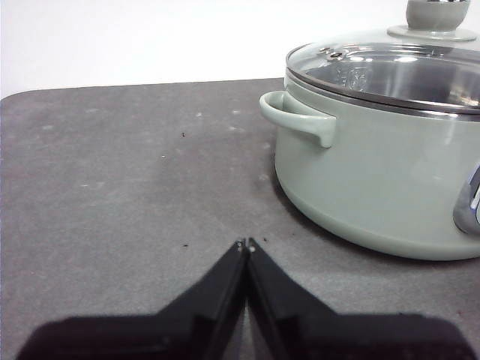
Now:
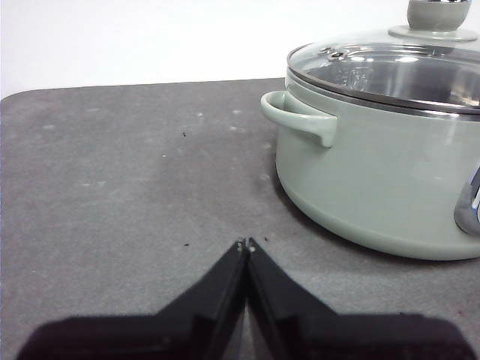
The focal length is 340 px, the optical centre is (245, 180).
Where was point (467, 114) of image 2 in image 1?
[466, 114]
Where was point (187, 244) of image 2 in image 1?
[186, 245]
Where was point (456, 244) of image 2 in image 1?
[455, 245]
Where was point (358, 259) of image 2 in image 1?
[358, 260]
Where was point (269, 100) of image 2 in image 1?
[268, 101]
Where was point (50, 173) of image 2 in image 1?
[49, 174]
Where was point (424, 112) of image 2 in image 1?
[423, 112]
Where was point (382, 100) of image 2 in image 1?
[381, 100]
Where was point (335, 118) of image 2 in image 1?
[334, 119]
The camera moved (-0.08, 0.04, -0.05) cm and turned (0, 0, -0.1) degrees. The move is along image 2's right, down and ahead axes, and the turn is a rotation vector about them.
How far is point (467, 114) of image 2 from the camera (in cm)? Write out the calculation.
Same point in image 1: (466, 114)
Lens distortion: small
With the camera's turn undone = (466, 114) rotated by (0, 0, 0.1) degrees = (466, 114)
Shift in x = 466 - 467 = -1 px, too small to triangulate
Estimated depth ~ 20.6 cm
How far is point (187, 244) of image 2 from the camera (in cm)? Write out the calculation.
Same point in image 1: (186, 245)
Lens distortion: small
With the camera's turn undone = (186, 245) rotated by (0, 0, 0.1) degrees = (186, 245)
Shift in x = 186 - 187 = -1 px, too small to triangulate
Estimated depth ~ 31.0 cm
